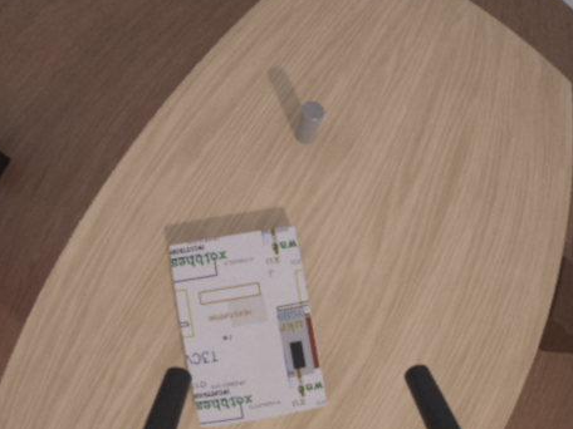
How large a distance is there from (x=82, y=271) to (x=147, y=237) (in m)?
0.08

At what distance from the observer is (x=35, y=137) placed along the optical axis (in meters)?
1.29

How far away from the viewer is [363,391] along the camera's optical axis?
0.30 m

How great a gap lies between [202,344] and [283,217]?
14.8 cm

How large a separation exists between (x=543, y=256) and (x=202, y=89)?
1.636 ft

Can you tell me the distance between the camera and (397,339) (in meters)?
0.32

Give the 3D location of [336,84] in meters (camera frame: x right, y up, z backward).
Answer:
(0.063, 0.162, -0.398)

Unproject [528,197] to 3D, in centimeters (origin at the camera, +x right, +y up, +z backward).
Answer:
(34.4, 3.2, -39.6)

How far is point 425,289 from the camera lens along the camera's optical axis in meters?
0.34

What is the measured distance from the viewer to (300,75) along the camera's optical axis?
395mm

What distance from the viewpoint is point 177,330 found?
0.980ft

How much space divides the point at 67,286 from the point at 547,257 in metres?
0.60

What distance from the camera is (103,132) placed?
4.362ft

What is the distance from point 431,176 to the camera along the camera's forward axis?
379 millimetres

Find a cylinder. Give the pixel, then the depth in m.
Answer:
[308, 122], 0.325 m

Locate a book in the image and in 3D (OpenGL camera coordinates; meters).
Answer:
(246, 326), at (-0.036, -0.102, -0.294)
